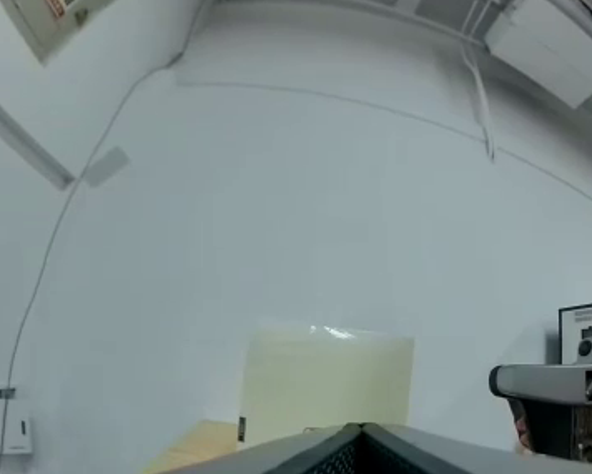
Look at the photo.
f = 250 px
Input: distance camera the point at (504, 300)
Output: about 30.2 in
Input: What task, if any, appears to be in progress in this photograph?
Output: No clear task is evident.
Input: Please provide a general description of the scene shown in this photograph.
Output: The view is dominated by a large, plain white wall with thin cables running along it. A pale yellowish rectangular sheet or panel stands near the bottom centre, beside a light wood-coloured surface. Part of a grey and black device is visible at the lower right, and dark angular parts appear at the bottom edge.
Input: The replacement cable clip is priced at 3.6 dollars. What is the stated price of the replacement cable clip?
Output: The replacement cable clip is priced at 3.6 dollars.
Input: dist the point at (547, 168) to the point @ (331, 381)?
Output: about 71.5 in
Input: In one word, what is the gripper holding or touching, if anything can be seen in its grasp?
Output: Nothing
